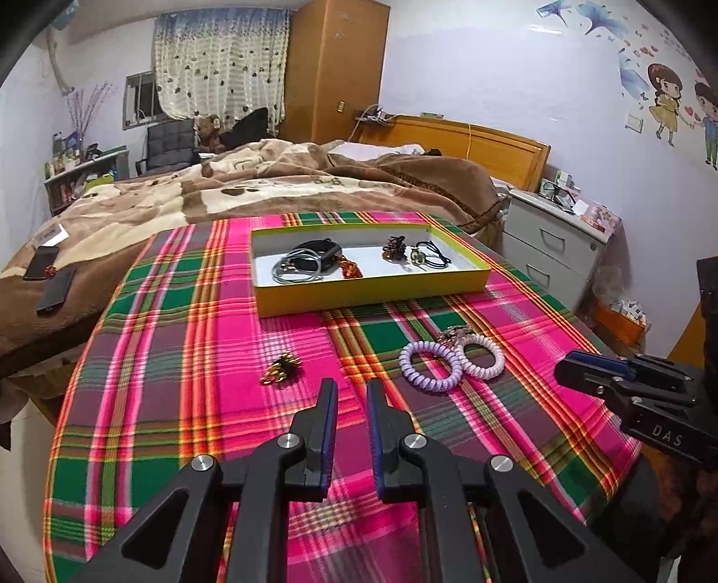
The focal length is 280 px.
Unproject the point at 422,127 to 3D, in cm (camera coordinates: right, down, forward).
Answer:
(41.2, -108.1, 159.5)

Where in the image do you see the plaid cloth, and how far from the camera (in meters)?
[184, 359], 0.194 meters

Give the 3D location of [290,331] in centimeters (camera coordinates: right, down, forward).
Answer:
(-6.0, 3.5, 24.2)

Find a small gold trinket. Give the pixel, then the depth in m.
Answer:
(281, 367), 0.195 m

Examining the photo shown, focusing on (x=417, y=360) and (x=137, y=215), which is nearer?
(x=417, y=360)

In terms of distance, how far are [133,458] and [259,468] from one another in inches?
5.63

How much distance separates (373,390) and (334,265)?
253 millimetres

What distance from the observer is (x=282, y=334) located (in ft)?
0.779

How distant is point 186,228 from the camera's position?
0.428 meters

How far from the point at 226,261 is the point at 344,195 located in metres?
0.606

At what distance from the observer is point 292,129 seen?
2.137 metres

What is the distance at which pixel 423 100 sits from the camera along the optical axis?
1596 mm

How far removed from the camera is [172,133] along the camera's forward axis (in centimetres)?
175.6

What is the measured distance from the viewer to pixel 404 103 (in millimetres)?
1737

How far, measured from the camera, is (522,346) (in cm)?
26.0

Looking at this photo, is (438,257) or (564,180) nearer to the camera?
(438,257)

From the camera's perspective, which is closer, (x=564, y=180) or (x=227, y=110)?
(x=564, y=180)

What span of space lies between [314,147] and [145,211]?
39.80 inches

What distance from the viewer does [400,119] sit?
5.666 ft
